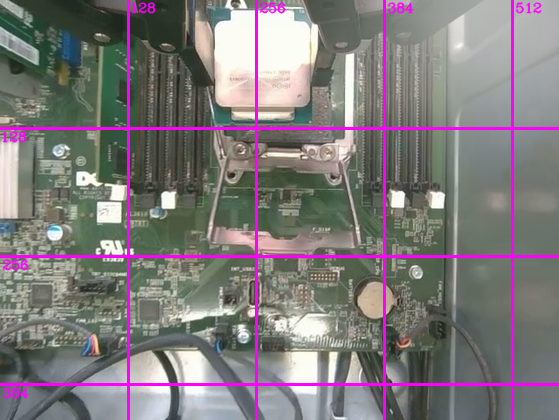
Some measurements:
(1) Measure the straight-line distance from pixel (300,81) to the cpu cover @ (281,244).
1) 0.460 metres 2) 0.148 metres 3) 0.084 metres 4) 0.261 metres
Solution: 3) 0.084 metres
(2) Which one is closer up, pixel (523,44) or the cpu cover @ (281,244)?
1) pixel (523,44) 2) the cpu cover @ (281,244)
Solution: 1) pixel (523,44)
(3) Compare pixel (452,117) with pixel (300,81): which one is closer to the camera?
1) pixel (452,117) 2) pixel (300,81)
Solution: 2) pixel (300,81)
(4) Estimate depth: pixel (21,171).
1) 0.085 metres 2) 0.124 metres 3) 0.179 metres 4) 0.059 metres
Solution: 3) 0.179 metres
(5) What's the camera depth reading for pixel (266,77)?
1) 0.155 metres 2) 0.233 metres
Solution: 1) 0.155 metres
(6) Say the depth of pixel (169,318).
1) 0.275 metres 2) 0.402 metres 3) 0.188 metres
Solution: 3) 0.188 metres
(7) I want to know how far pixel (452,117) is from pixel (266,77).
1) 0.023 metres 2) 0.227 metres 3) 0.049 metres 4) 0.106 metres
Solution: 4) 0.106 metres
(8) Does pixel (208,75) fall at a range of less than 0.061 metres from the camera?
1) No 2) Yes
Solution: 1) No
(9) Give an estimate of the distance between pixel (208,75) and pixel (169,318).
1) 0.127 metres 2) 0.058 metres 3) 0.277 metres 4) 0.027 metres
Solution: 1) 0.127 metres
